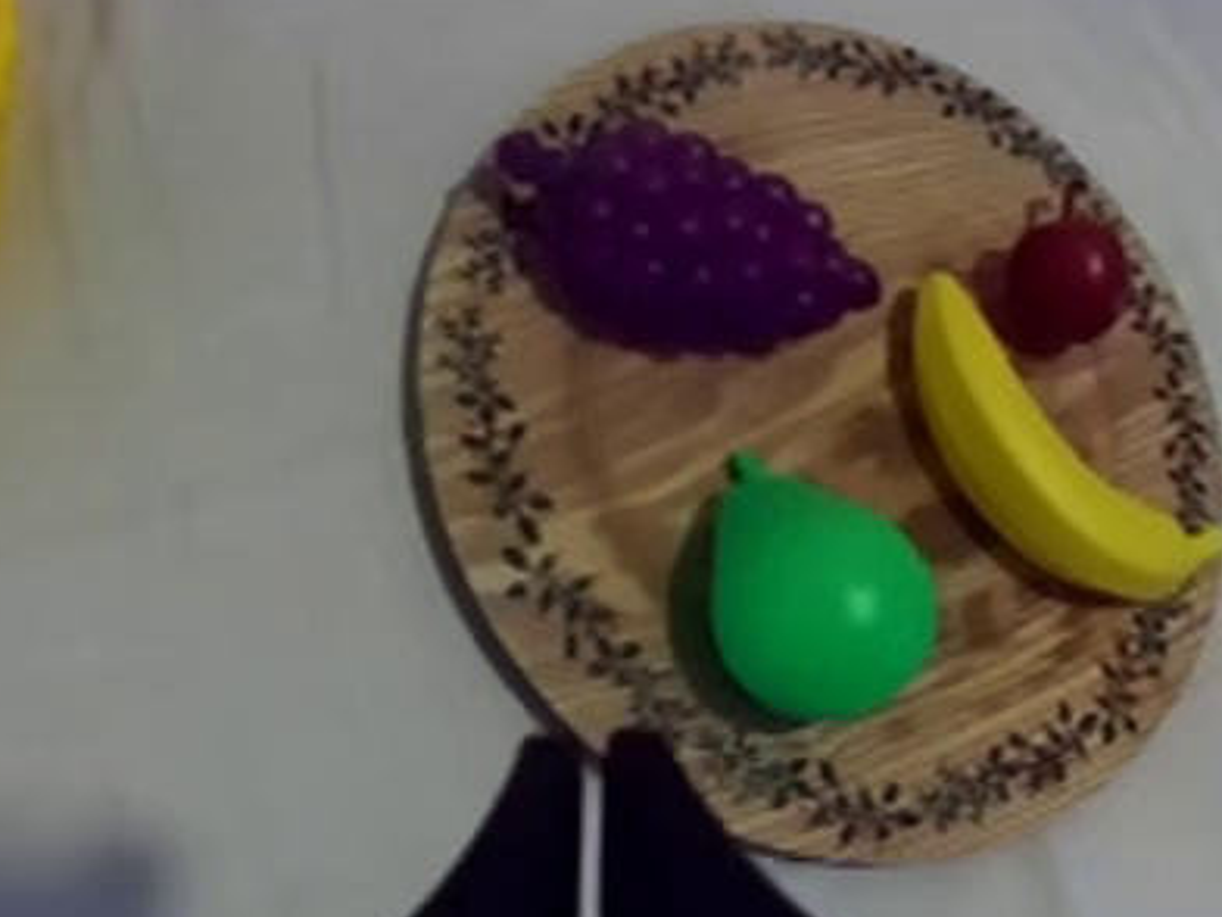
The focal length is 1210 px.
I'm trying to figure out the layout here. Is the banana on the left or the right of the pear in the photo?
Right.

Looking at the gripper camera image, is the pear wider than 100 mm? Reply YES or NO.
NO.

